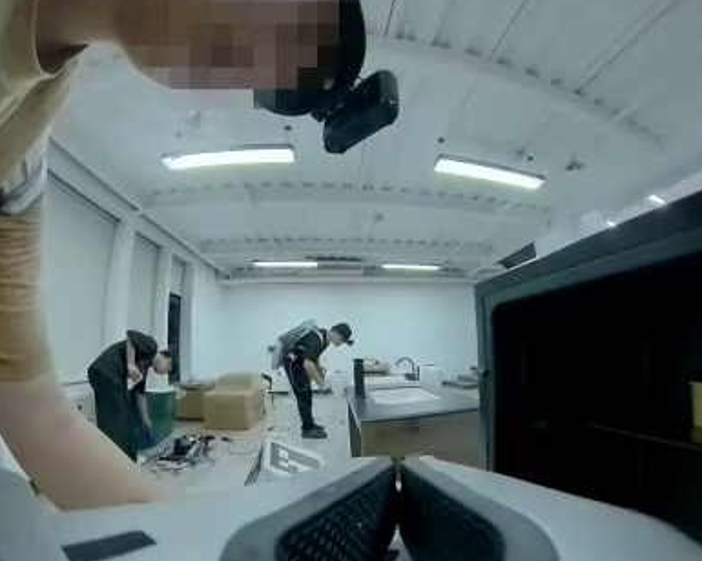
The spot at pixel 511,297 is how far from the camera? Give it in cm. Estimated at 24.8 cm.
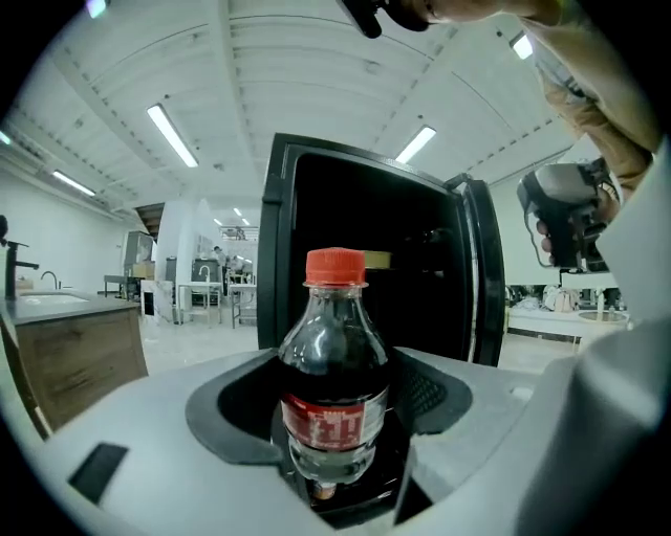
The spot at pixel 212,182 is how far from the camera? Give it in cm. Estimated at 259.8 cm.
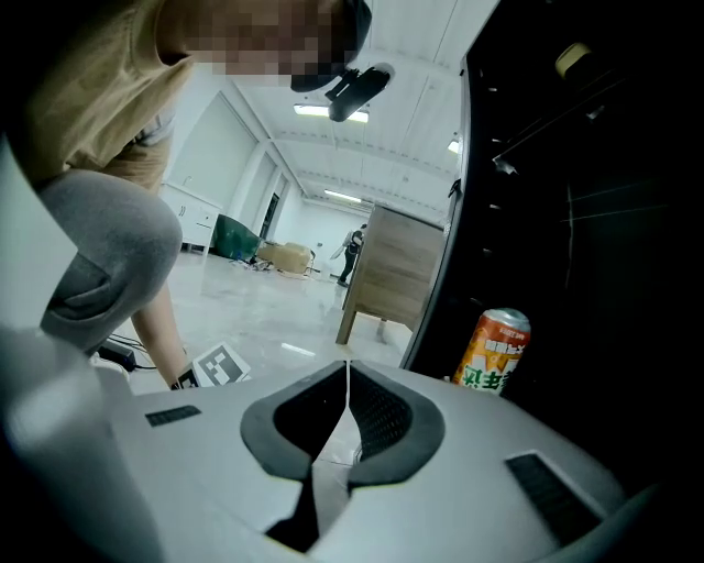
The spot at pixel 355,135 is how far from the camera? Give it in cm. Estimated at 282.5 cm.
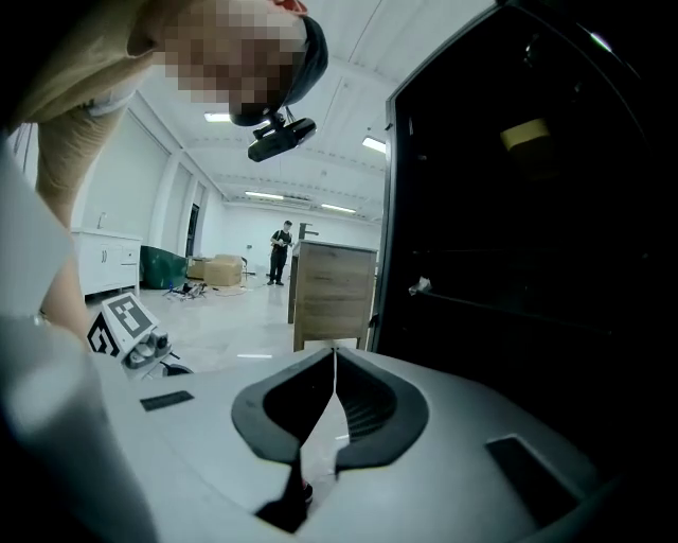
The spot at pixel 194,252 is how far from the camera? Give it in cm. Estimated at 362.0 cm.
